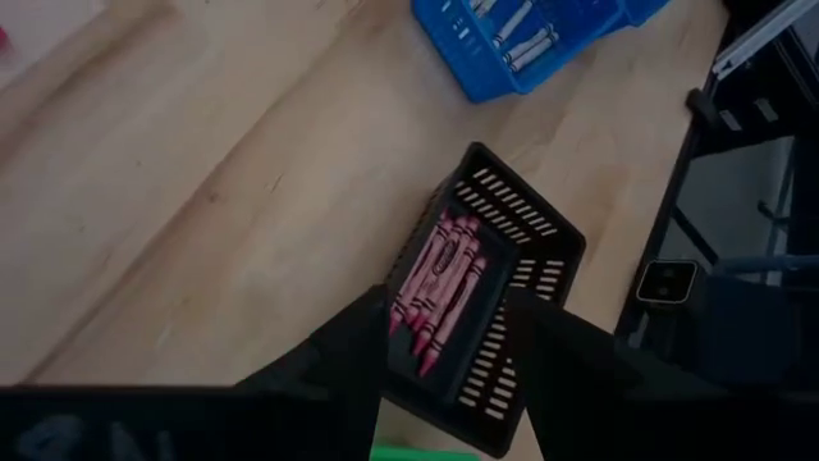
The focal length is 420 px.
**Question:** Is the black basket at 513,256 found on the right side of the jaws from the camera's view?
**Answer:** Yes

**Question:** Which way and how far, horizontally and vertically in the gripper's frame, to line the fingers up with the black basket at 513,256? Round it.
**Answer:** Right by 0.07 m / down by 0.07 m

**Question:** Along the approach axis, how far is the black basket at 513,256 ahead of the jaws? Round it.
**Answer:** 0.20 m

